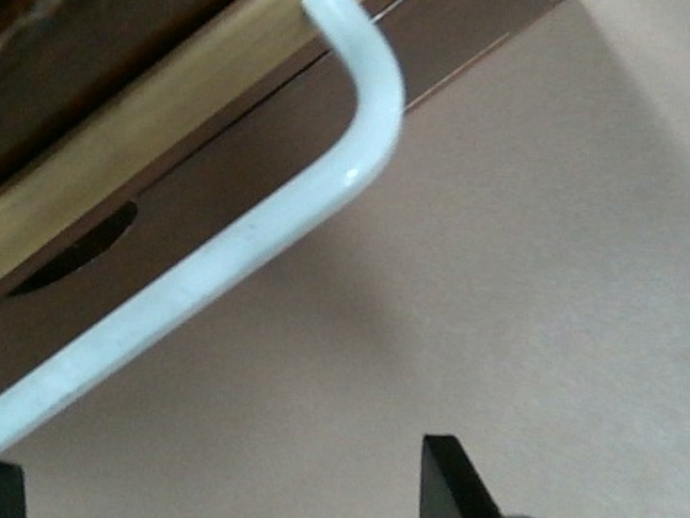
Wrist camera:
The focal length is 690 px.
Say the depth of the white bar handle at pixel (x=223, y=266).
Approx. 11.3 centimetres
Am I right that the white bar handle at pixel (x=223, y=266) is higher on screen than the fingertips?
Yes
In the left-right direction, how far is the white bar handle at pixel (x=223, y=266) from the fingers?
Right: 0.4 centimetres
